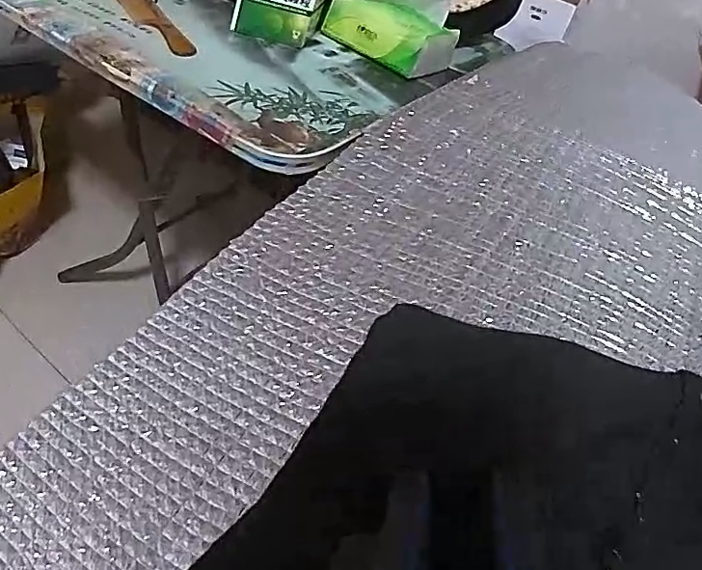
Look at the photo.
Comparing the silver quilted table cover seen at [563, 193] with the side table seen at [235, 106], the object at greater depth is the side table.
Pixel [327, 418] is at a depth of 14.0 centimeters.
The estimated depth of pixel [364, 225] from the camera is 20.0 centimeters.
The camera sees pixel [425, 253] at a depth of 19.7 centimeters.
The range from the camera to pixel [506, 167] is 25.6 centimeters.
